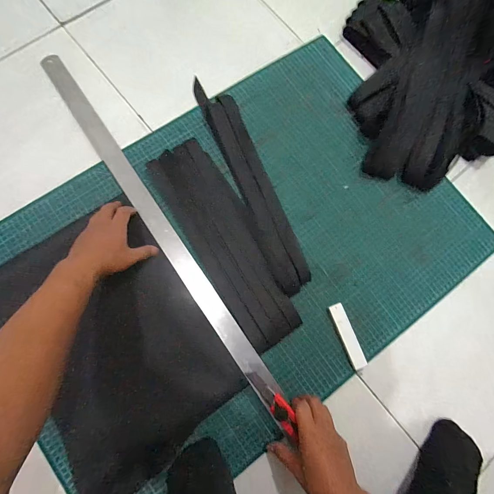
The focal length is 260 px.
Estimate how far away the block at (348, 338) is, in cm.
48.0
